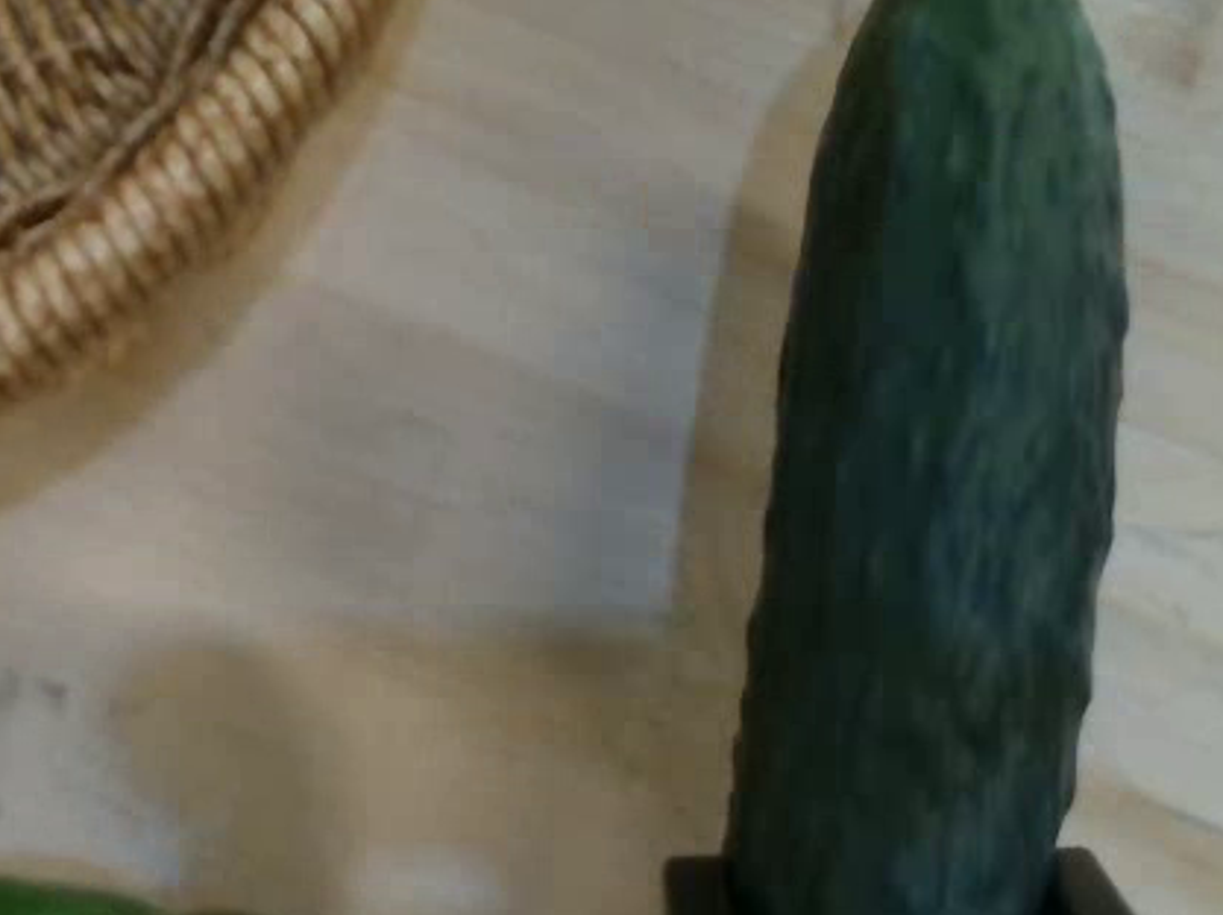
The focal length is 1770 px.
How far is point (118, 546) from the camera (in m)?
0.256
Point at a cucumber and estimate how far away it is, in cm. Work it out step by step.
Position in the image: (942, 488)
Edge pixels: (765, 564), (1095, 601)
Apparent size = √((1095 − 765)² + (601 − 564)²) = 332 px
Real size ≈ 3.1 cm
Distance from the camera = focal length × real size / apparent size = 1770 × 3.1 / 332 = 16.5 cm
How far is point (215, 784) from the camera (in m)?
0.252
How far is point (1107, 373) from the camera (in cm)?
16.4
